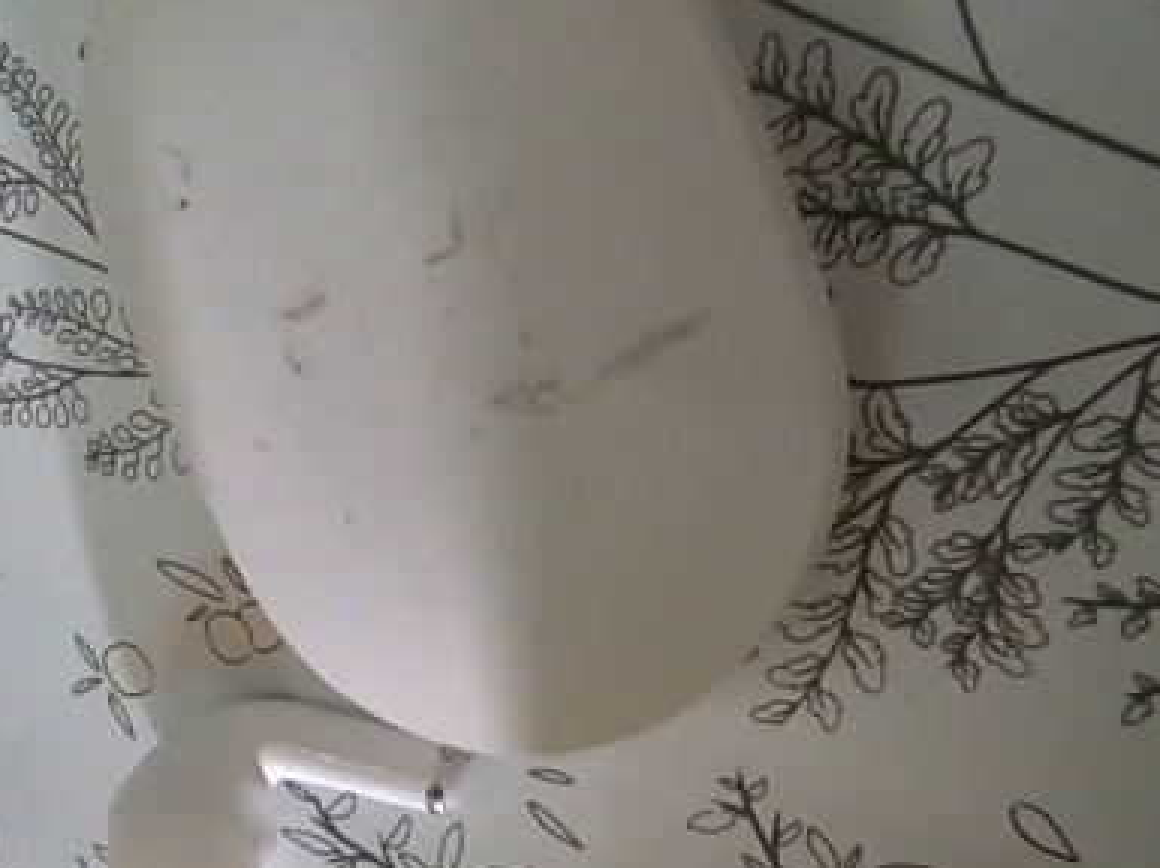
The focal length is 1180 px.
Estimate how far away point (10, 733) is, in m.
0.12
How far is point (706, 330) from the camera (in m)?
0.06
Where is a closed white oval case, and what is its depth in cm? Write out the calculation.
Position in the image: (465, 296)
Endpoints: (163, 391), (777, 164)
Apparent size = √((777 − 163)² + (391 − 164)²) = 655 px
Real size ≈ 3.9 cm
Distance = focal length × real size ÷ apparent size = 1180 × 3.9 ÷ 655 = 7.0 cm
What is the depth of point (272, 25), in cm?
6.7
